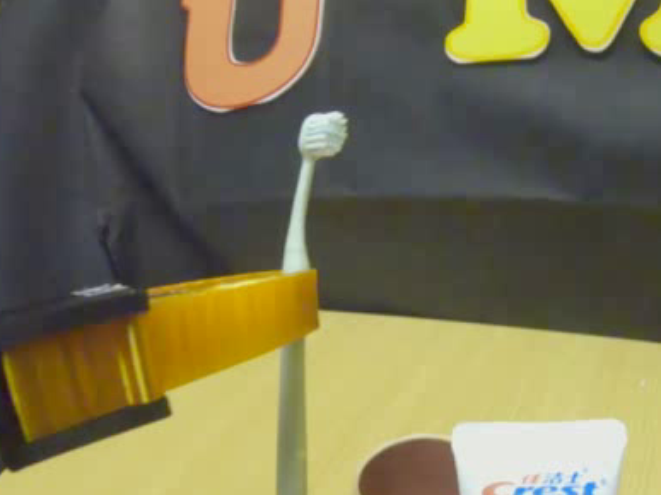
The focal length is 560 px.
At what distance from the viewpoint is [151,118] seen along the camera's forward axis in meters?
0.965

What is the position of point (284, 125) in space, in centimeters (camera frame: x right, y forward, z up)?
(-7.9, 77.8, 19.9)

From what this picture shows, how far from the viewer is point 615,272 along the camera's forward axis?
52.7cm

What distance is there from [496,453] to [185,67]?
93.5 centimetres

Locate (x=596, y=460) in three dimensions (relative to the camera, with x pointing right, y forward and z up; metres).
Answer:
(0.069, 0.122, -0.063)

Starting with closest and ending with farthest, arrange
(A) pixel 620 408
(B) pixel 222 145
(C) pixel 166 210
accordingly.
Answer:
(A) pixel 620 408, (B) pixel 222 145, (C) pixel 166 210

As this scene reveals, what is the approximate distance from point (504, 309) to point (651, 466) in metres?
0.314

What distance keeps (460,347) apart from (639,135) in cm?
32.7

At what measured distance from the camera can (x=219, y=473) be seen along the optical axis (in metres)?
0.470

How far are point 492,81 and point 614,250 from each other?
254 mm

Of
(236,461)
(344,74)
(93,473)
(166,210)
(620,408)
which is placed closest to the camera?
(620,408)

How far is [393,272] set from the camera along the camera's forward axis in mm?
714

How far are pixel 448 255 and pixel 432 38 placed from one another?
0.305 meters

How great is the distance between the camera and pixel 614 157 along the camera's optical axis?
1.632ft

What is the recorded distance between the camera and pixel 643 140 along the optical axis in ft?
1.548

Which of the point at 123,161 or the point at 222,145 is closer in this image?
the point at 222,145

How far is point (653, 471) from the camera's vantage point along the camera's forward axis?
0.331m

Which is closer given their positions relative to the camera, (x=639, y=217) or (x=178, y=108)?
(x=639, y=217)

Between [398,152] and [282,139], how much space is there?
199 millimetres

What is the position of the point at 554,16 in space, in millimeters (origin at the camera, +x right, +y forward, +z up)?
(194, 509, 294)

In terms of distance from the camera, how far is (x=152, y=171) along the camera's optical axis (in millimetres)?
994

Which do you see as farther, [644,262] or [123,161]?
[123,161]

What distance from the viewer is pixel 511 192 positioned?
58.1 cm
